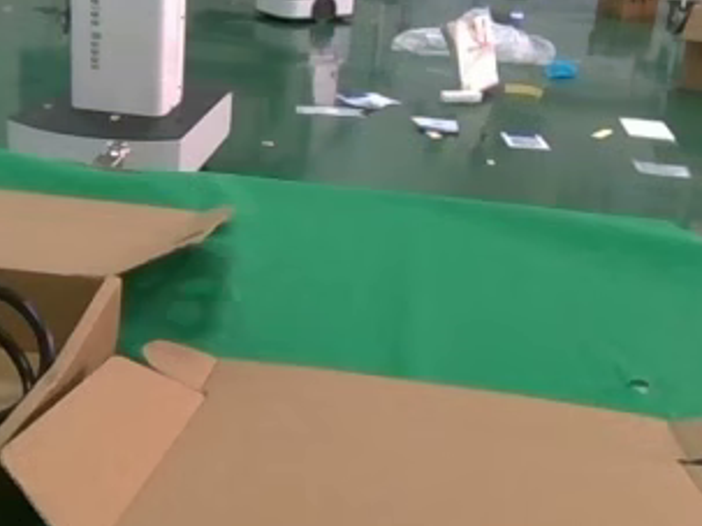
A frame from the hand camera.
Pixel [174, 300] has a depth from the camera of 57.2 centimetres.
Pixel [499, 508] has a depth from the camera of 37.8 centimetres.
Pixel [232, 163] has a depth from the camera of 309.4 centimetres.
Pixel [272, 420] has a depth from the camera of 43.7 centimetres.
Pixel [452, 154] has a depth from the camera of 339.4 centimetres.
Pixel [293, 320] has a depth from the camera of 56.1 centimetres.
